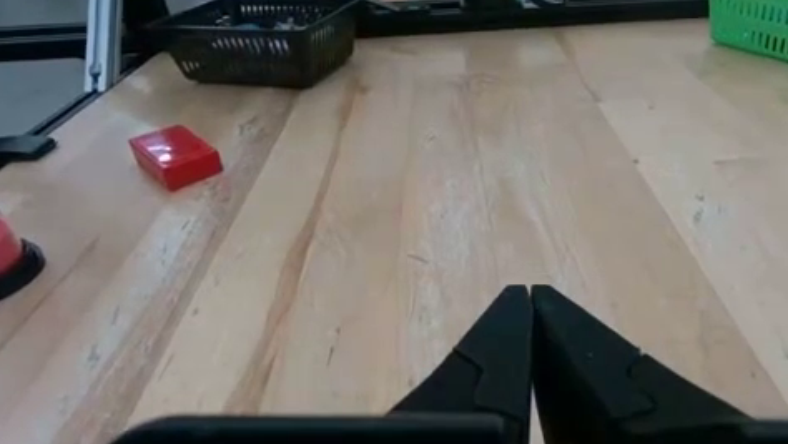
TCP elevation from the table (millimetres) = 88
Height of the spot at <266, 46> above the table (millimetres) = 39
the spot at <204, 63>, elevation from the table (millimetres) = 23
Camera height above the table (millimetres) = 165
